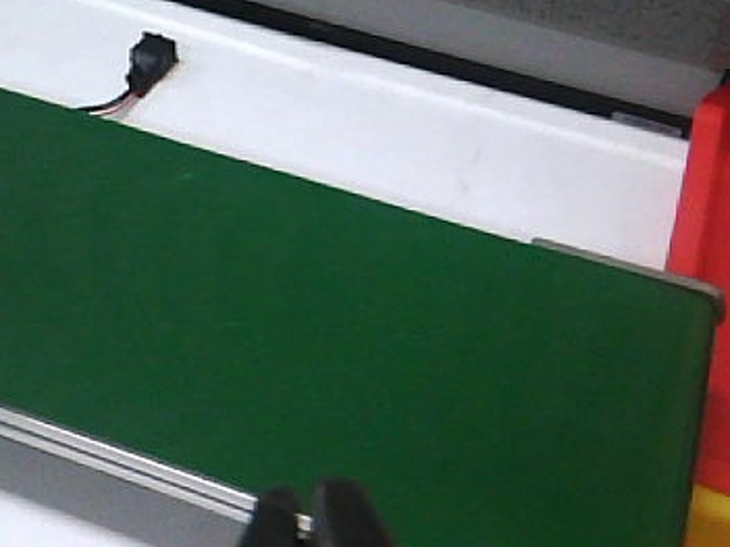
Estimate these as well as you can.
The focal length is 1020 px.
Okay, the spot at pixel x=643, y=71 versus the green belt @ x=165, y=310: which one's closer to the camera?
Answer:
The green belt @ x=165, y=310
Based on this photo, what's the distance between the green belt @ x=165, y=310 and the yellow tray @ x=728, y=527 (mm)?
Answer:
230 mm
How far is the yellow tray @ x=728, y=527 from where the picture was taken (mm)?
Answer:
400 mm
